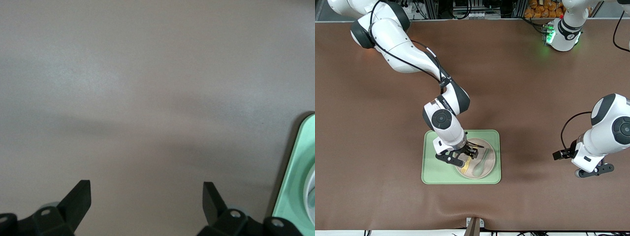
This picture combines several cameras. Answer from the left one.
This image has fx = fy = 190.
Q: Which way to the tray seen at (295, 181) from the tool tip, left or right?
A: Right.
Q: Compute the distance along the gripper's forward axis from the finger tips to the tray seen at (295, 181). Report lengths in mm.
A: 180 mm.
